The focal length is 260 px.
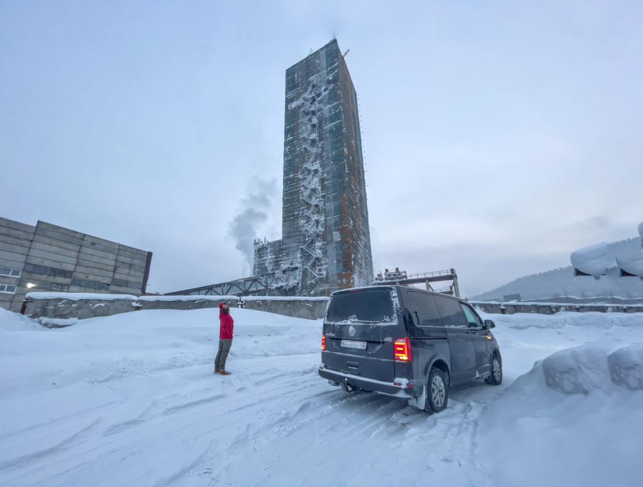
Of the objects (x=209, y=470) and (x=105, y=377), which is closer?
(x=209, y=470)

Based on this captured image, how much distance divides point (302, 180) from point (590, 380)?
2868cm

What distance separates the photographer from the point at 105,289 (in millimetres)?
26844

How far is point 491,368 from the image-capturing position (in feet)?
19.7

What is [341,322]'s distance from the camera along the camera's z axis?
4898mm

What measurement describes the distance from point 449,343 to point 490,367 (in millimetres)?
1994

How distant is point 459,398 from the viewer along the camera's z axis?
5.11m

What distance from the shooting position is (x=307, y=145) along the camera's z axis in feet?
100.0

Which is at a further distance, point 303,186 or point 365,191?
point 365,191

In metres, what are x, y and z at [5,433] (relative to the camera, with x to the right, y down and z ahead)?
(-4.19, 2.52, 3.47)

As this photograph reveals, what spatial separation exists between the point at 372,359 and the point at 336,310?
119 cm

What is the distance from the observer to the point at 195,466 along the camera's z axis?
111 inches

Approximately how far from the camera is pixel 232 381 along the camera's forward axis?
6086mm

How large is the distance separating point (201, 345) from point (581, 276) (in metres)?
11.7

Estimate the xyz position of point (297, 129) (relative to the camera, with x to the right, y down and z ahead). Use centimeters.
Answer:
(-292, -1396, 3209)

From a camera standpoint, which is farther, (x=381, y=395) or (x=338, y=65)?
(x=338, y=65)

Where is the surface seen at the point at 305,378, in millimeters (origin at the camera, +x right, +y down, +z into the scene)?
(-404, 3343, 6469)

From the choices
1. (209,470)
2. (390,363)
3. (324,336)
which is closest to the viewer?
(209,470)

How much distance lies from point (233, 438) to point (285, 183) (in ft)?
96.2

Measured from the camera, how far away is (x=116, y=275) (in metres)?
28.0

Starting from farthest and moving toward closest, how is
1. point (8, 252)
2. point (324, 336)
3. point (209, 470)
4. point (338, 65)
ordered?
1. point (338, 65)
2. point (8, 252)
3. point (324, 336)
4. point (209, 470)

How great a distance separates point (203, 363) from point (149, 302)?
580 centimetres

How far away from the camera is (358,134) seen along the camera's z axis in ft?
119
